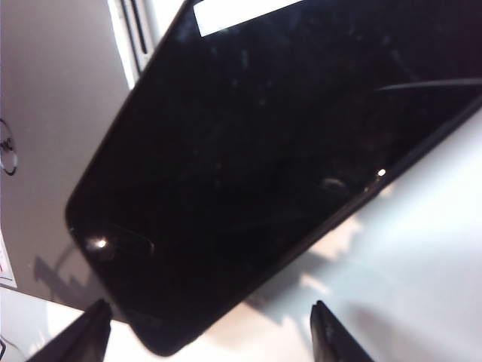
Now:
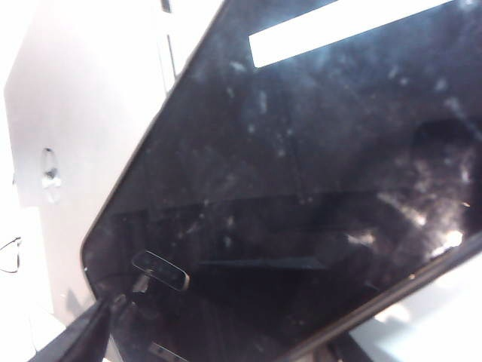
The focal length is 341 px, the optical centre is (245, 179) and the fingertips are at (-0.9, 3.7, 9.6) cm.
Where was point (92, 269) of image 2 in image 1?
[80, 228]
